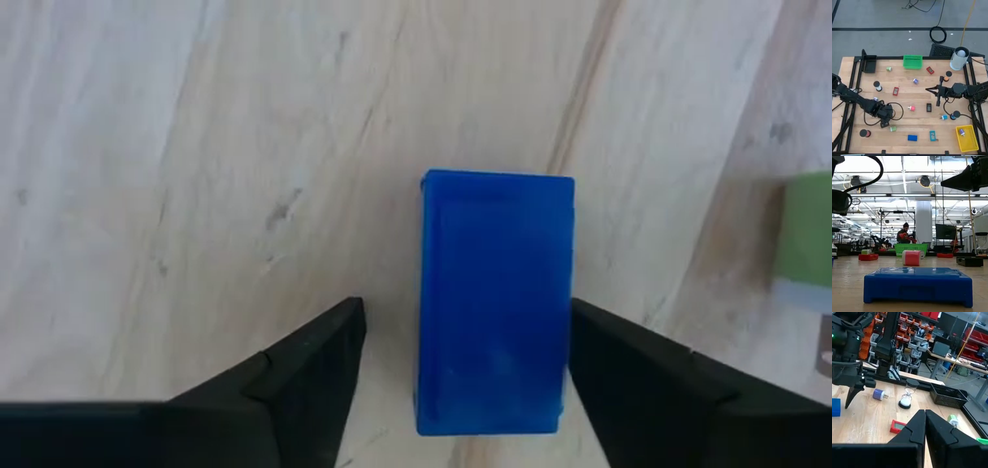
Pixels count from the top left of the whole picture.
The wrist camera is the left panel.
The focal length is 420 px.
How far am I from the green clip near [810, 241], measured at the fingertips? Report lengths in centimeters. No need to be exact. Roughly 9 centimeters.
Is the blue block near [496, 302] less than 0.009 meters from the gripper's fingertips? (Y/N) N
